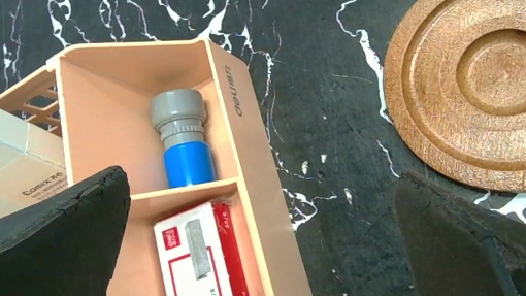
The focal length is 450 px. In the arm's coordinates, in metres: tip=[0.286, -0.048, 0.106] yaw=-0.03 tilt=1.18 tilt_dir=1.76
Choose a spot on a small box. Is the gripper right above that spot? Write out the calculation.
Small box: pixel (194, 235)
Going straight down, the gripper lands at: (345, 200)
Error right in the picture ≈ -0.065 m
Error up in the picture ≈ -0.018 m
Picture right, in the arm's axes = (cos(yaw), sin(yaw)) = (cos(-0.03), sin(-0.03)) = (1.000, -0.030)
Picture up, in the arm's axes = (-sin(yaw), cos(yaw)) = (0.030, 1.000)
Move = error right * picture right + error up * picture up = -0.065 * (1.000, -0.030) + (-0.018) * (0.030, 1.000) = (-0.066, -0.016) m
Goal = tip + move = (0.286, -0.048) + (-0.066, -0.016) = (0.220, -0.064) m
Distance to move = sqrt((-0.066)^2 + (-0.016)^2) = 0.068 m
Lined up (within 0.02 m)? 0.068 >= 0.02, so no
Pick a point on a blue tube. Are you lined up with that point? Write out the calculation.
Blue tube: pixel (189, 162)
Going straight down, the gripper lands at: (345, 200)
Error right in the picture ≈ -0.082 m
Error up in the picture ≈ 0.022 m
Picture right, in the arm's axes = (cos(yaw), sin(yaw)) = (cos(-0.03), sin(-0.03)) = (1.000, -0.030)
Picture up, in the arm's axes = (-sin(yaw), cos(yaw)) = (0.030, 1.000)
Move = error right * picture right + error up * picture up = -0.082 * (1.000, -0.030) + 0.022 * (0.030, 1.000) = (-0.081, 0.024) m
Goal = tip + move = (0.286, -0.048) + (-0.081, 0.024) = (0.205, -0.024) m
Distance to move = sqrt((-0.081)^2 + 0.024^2) = 0.084 m
Lined up (within 0.02 m)? 0.084 >= 0.02, so no
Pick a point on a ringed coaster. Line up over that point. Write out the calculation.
Ringed coaster: pixel (522, 60)
Going straight down, the gripper lands at: (345, 200)
Error right in the picture ≈ 0.087 m
Error up in the picture ≈ 0.058 m
Picture right, in the arm's axes = (cos(yaw), sin(yaw)) = (cos(-0.03), sin(-0.03)) = (1.000, -0.030)
Picture up, in the arm's axes = (-sin(yaw), cos(yaw)) = (0.030, 1.000)
Move = error right * picture right + error up * picture up = 0.087 * (1.000, -0.030) + 0.058 * (0.030, 1.000) = (0.089, 0.055) m
Goal = tip + move = (0.286, -0.048) + (0.089, 0.055) = (0.375, 0.007) m
Distance to move = sqrt(0.089^2 + 0.055^2) = 0.105 m
Already lined up (within 0.02 m)? 0.105 >= 0.02, so no
